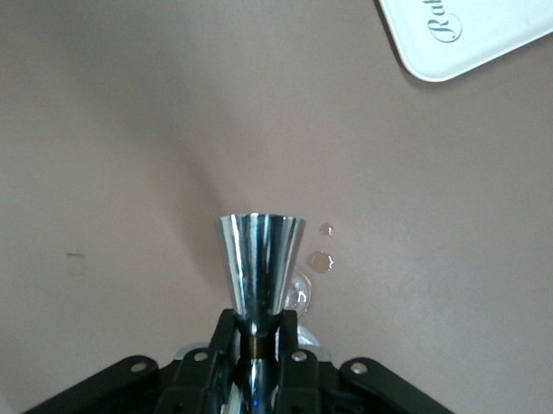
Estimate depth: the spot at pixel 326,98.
About 0.336 meters.
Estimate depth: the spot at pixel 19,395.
About 0.407 meters.
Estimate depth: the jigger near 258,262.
About 0.138 meters.
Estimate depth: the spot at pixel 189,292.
About 0.376 meters.
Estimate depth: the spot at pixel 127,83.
About 0.342 meters.
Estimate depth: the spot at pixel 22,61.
About 0.344 meters.
